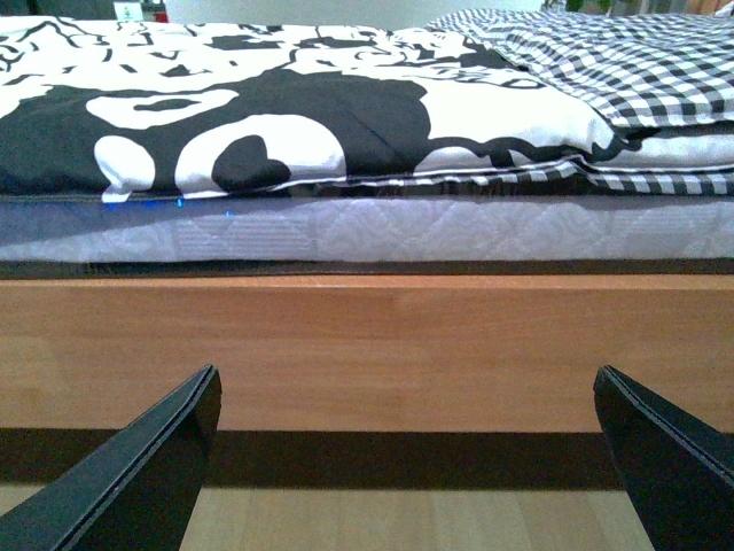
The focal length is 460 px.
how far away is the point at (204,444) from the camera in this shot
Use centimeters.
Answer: 9.0 cm
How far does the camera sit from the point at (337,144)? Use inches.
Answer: 12.3 in
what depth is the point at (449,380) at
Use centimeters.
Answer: 38.3 cm
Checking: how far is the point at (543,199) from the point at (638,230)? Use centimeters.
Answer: 8.3 cm
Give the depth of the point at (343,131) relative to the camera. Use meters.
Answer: 0.318 m
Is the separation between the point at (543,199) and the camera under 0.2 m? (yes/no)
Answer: no
